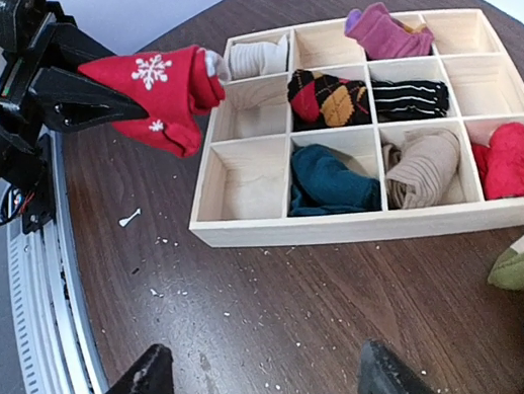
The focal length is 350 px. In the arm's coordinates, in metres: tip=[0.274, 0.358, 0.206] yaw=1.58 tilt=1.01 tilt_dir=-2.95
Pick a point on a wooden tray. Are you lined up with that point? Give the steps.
Wooden tray: pixel (241, 203)
Where the gripper would land if it went straight down: (334, 369)
Gap right in the picture ≈ -0.079 m
Gap up in the picture ≈ 0.170 m
Picture right, in the arm's axes = (cos(yaw), sin(yaw)) = (cos(1.58), sin(1.58)) = (-0.009, 1.000)
Picture up, in the arm's axes = (-sin(yaw), cos(yaw)) = (-1.000, -0.009)
Move = gap right × picture right + gap up × picture up = -0.079 × (-0.009, 1.000) + 0.170 × (-1.000, -0.009) = (-0.169, -0.081) m
New position = tip + move = (0.274, 0.358) + (-0.169, -0.081) = (0.105, 0.277) m
Length of the move = √((-0.169)² + (-0.081)²) = 0.187 m
Lined up (within 0.02 m)? 0.187 ≥ 0.02, so no
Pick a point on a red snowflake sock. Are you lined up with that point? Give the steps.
Red snowflake sock: pixel (176, 84)
Where the gripper would land if it went straight down: (334, 369)
Gap right in the picture ≈ -0.051 m
Gap up in the picture ≈ 0.143 m
Picture right, in the arm's axes = (cos(yaw), sin(yaw)) = (cos(1.58), sin(1.58)) = (-0.009, 1.000)
Picture up, in the arm's axes = (-sin(yaw), cos(yaw)) = (-1.000, -0.009)
Move = gap right × picture right + gap up × picture up = -0.051 × (-0.009, 1.000) + 0.143 × (-1.000, -0.009) = (-0.143, -0.052) m
New position = tip + move = (0.274, 0.358) + (-0.143, -0.052) = (0.131, 0.306) m
Length of the move = √((-0.143)² + (-0.052)²) = 0.152 m
Lined up (within 0.02 m)? 0.152 ≥ 0.02, so no
